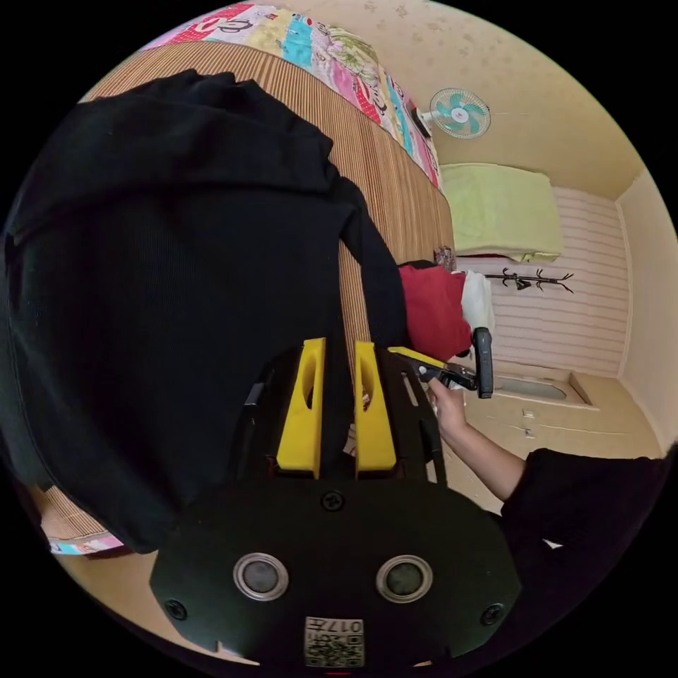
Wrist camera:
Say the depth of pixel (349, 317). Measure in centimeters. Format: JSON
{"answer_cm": 44.6}
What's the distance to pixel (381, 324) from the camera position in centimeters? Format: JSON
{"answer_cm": 49.9}
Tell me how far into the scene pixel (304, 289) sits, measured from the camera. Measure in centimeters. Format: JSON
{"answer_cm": 32.8}
